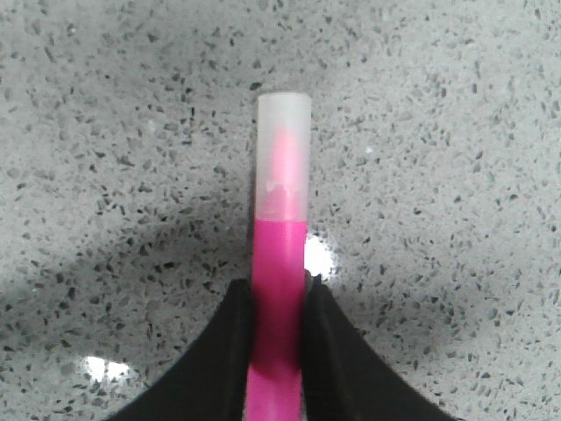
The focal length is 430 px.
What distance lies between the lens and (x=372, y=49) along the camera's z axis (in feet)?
0.43

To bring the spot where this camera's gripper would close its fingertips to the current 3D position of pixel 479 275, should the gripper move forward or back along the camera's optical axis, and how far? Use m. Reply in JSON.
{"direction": "forward", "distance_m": 0.021}

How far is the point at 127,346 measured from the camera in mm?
122

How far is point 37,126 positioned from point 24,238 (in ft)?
0.10

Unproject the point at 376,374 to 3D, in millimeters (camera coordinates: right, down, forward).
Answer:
(16, 31, 74)

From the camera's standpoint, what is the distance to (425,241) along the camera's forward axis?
13.5 centimetres

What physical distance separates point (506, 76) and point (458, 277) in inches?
2.55

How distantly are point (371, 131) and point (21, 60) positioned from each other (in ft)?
0.32

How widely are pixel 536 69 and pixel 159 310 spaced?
13.7cm

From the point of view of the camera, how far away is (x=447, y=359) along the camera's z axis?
0.14 metres

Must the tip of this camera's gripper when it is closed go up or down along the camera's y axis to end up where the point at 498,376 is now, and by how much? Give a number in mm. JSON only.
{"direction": "down", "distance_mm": 26}

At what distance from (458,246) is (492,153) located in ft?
0.10

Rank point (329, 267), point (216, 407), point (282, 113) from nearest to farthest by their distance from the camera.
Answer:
point (216, 407), point (282, 113), point (329, 267)

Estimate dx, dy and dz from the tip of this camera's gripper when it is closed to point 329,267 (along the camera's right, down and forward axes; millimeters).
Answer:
(15, -10, 14)

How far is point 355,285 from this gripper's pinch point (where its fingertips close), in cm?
2.8

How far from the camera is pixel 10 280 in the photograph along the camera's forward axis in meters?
0.12

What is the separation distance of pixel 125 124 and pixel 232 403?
0.08 meters

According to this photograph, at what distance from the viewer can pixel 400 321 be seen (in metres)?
0.13

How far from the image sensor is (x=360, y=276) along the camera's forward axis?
132 mm

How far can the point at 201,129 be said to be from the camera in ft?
0.40

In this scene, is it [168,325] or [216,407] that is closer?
[216,407]

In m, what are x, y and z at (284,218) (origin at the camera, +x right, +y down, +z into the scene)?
(0.001, 0.006, 0.106)

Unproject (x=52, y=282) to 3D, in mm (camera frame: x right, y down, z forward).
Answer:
(-62, 24, 118)

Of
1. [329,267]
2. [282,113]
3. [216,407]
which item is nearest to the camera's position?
[216,407]

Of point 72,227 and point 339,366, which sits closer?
point 339,366

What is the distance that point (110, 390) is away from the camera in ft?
0.40

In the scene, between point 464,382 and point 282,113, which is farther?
point 464,382
